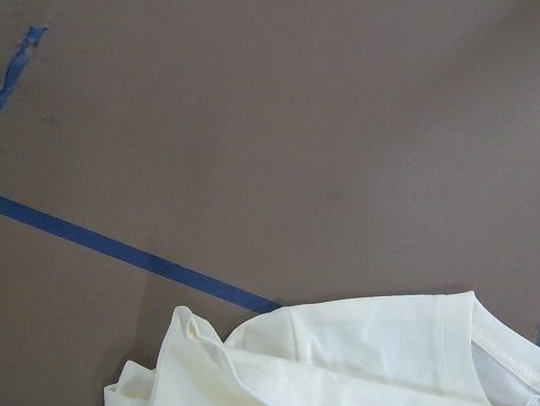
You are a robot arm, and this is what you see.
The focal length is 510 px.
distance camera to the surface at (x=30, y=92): 32 cm
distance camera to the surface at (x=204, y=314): 31 cm
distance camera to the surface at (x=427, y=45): 39 cm
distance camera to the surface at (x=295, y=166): 35 cm
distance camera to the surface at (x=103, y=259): 31 cm
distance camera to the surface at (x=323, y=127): 36 cm
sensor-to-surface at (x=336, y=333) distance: 32 cm
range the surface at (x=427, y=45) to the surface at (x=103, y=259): 28 cm
